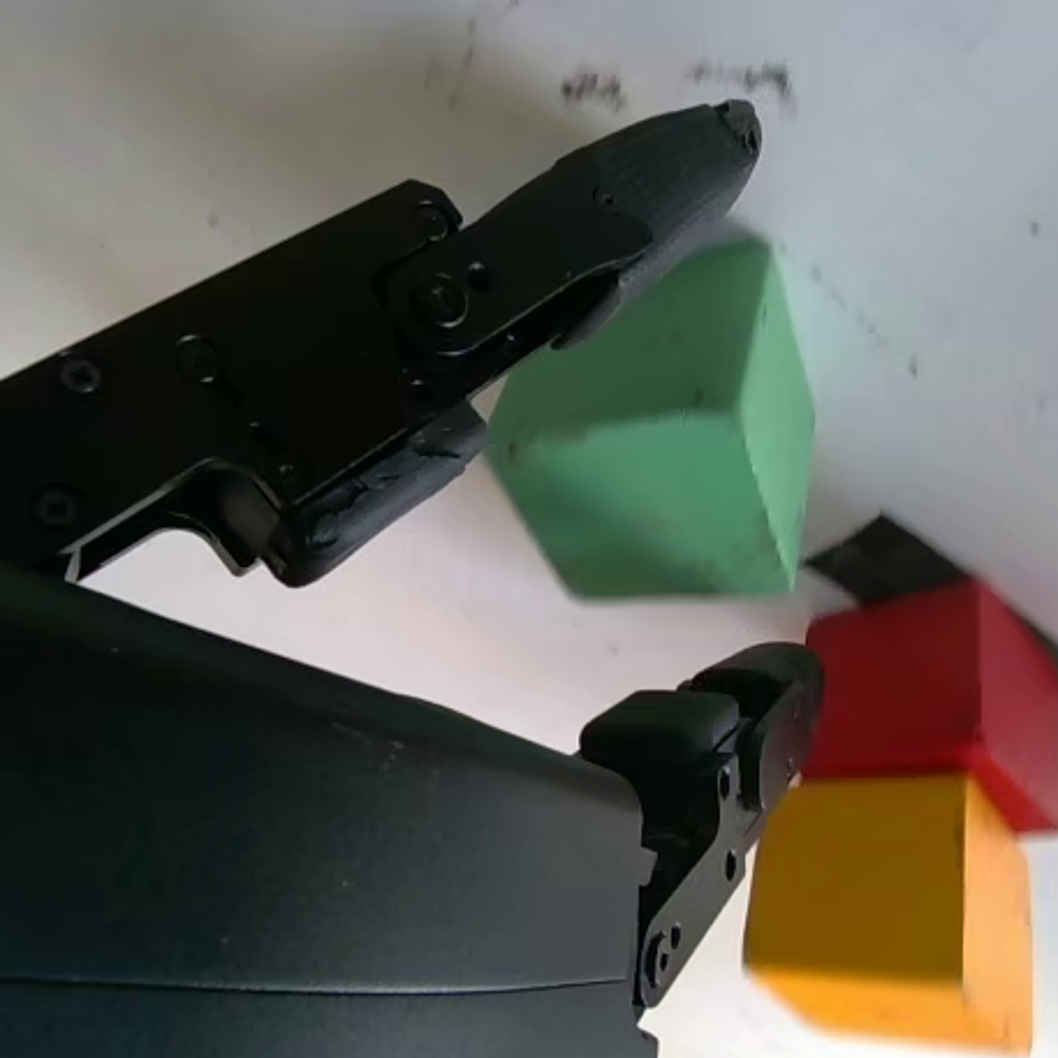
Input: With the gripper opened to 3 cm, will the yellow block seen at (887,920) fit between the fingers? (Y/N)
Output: N
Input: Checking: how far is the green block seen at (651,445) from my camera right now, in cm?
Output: 14.6 cm from the camera.
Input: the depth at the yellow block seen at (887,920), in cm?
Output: About 18.6 cm from the camera.
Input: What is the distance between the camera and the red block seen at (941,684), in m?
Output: The camera is 0.205 m from the red block seen at (941,684).
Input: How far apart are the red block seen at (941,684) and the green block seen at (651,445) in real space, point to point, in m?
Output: It's about 0.103 m.
